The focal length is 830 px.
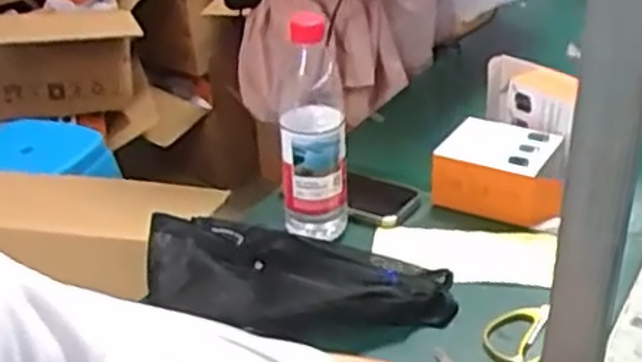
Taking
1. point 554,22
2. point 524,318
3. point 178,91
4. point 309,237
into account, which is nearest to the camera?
point 524,318

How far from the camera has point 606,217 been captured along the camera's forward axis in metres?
0.379

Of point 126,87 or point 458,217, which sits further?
point 126,87

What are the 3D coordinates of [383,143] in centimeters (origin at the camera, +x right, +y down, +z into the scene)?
(8.2, -4.9, 110.0)

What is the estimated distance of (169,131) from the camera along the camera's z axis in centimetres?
238.3

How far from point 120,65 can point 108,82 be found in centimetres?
5.2

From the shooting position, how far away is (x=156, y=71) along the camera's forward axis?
2.556m

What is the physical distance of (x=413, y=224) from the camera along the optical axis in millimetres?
876

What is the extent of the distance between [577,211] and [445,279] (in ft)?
1.259

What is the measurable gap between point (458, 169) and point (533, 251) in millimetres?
114

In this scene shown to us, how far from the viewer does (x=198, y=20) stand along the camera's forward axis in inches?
95.13

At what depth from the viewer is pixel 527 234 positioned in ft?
2.758

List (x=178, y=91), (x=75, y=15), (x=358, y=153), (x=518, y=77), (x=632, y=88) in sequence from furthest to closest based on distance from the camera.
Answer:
(x=178, y=91) → (x=75, y=15) → (x=358, y=153) → (x=518, y=77) → (x=632, y=88)

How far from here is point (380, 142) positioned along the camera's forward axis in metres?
1.107

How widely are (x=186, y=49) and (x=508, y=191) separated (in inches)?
69.25

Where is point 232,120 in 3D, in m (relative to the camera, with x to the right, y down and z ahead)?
(-0.259, -0.179, 2.482)

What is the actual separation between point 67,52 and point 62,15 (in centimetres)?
9.4

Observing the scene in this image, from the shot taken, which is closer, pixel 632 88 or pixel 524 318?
pixel 632 88

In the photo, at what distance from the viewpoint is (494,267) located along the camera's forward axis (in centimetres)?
84.3

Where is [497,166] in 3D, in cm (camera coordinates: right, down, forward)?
(18.2, -1.5, 85.5)

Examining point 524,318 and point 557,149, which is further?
point 557,149

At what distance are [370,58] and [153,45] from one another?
58.12 inches

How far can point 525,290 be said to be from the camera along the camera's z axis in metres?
0.751
